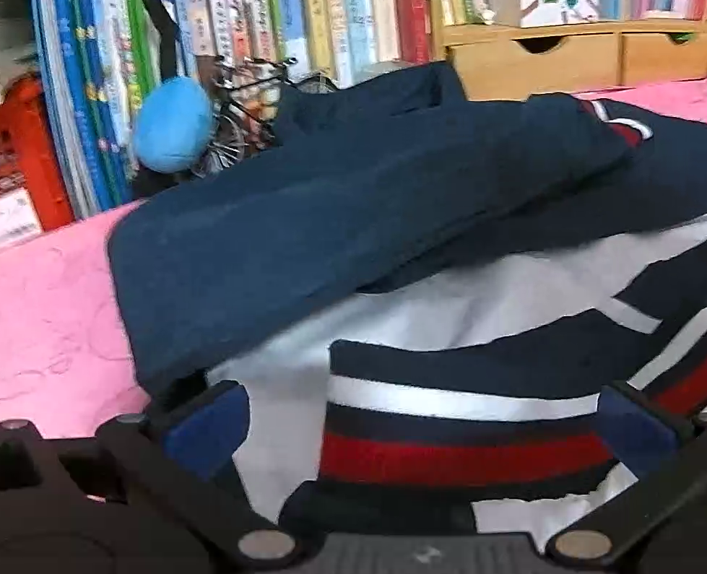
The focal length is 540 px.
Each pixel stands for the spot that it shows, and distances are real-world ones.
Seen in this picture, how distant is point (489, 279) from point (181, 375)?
0.153m

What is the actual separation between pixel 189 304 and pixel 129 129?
0.232 m

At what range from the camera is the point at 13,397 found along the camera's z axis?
25.3 cm

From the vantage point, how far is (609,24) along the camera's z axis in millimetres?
526

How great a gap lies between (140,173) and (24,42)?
15.7 cm

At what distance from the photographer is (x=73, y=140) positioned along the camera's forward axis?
1.293 feet

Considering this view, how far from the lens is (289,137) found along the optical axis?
416mm

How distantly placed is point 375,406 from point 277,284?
11.7 centimetres

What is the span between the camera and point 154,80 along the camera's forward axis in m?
0.413

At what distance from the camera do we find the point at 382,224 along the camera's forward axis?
28.1 centimetres

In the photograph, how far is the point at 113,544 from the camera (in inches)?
2.36

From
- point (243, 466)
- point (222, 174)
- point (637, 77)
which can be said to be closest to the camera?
point (243, 466)

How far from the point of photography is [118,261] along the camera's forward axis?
0.321m

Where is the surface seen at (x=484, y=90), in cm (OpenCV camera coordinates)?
(13.1, -20.0, 51.4)

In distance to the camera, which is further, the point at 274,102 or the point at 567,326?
the point at 274,102

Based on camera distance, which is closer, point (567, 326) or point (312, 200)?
point (567, 326)

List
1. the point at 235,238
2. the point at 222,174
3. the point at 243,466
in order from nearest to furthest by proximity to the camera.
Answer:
the point at 243,466, the point at 235,238, the point at 222,174

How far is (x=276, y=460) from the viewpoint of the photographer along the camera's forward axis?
0.653ft

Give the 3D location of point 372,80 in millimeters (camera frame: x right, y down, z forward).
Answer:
(14, -186, 465)

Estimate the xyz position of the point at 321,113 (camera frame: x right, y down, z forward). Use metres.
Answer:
(-0.030, -0.150, 0.455)

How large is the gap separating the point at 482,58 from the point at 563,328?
368 mm

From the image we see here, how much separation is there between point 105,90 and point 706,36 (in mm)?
733
